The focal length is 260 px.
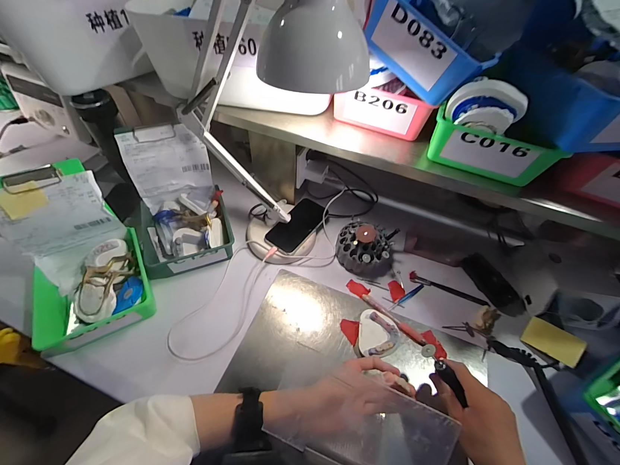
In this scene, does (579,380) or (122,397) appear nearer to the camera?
(122,397)

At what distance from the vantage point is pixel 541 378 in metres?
0.451

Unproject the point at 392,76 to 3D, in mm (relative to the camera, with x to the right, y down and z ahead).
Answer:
(110, -207, 350)

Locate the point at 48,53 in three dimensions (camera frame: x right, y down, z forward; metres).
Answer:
(-0.385, -0.265, 0.389)

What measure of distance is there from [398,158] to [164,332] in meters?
0.483

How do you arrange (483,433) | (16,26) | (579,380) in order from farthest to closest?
(579,380) > (16,26) > (483,433)

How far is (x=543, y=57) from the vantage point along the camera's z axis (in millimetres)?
318

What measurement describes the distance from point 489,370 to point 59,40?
2.828ft

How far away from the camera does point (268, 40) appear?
25.4 centimetres

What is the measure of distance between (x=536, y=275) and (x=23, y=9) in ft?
2.968

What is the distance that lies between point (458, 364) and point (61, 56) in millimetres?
734

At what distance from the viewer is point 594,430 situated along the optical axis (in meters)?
0.398

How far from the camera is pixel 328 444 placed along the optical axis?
0.313m

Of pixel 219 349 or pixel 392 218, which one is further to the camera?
pixel 392 218

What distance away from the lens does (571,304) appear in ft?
1.676

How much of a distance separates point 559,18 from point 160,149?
599 mm

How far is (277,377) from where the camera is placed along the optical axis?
0.409 m

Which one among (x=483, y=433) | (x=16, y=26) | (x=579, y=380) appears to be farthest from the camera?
(x=579, y=380)

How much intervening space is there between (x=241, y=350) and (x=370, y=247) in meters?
0.292

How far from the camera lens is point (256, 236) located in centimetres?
54.5

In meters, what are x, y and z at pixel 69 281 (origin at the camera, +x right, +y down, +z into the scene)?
(-0.437, 0.088, 0.479)

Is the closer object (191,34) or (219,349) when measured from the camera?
(191,34)

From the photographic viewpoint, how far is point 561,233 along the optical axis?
1.900 ft
